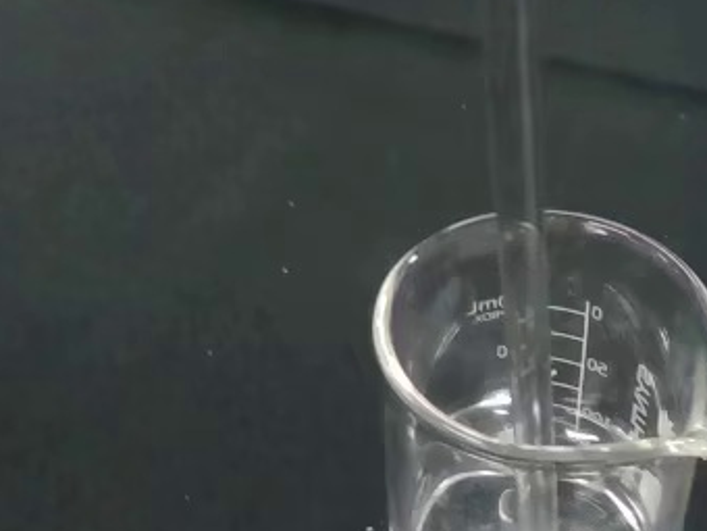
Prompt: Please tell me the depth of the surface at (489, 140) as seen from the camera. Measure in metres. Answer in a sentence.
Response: The surface at (489, 140) sits 0.453 m from the camera.

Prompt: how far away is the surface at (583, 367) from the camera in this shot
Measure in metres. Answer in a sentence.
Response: In this image, the depth of the surface at (583, 367) is roughly 0.304 m.

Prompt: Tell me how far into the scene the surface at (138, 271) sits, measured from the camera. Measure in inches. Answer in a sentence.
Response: The surface at (138, 271) is at a depth of 16.2 in.

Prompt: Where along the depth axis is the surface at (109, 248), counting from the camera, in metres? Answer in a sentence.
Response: The distance between the lens and the surface at (109, 248) is 0.420 m.

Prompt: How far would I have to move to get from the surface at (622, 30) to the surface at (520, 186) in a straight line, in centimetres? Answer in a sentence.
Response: The distance separating the surface at (622, 30) and the surface at (520, 186) is roughly 10.5 cm.

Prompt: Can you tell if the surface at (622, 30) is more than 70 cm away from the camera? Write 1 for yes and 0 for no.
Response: 0

